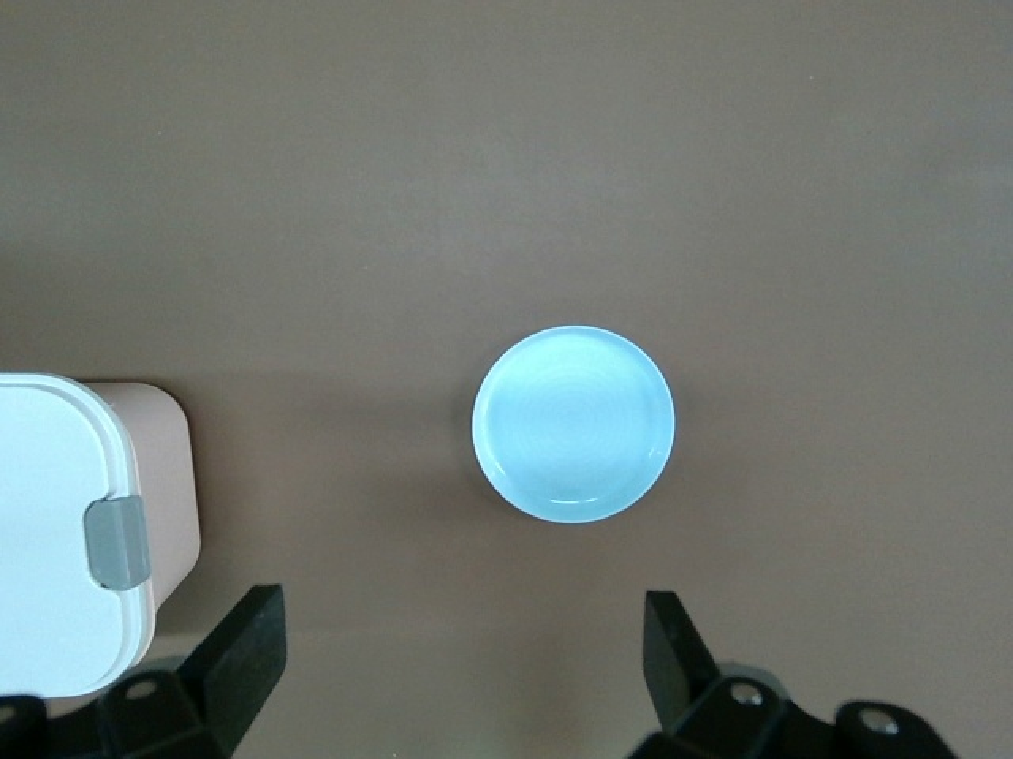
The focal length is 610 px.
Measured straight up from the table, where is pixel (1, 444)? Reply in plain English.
Measured up from the table, pixel (1, 444) is at 0.161 m.
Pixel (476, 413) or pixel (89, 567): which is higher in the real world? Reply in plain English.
Of pixel (476, 413) and pixel (89, 567), pixel (89, 567) is higher.
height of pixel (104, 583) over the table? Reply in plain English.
Pixel (104, 583) is 0.160 m above the table.
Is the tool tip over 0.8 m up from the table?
No
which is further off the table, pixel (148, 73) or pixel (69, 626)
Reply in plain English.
The one that's higher is pixel (69, 626).
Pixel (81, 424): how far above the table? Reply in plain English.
Measured up from the table, pixel (81, 424) is at 0.158 m.
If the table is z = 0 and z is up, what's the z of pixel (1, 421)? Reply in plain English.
Measured up from the table, pixel (1, 421) is at 0.161 m.
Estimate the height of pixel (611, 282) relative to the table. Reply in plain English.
Relative to the table, the height of pixel (611, 282) is 0.000 m.
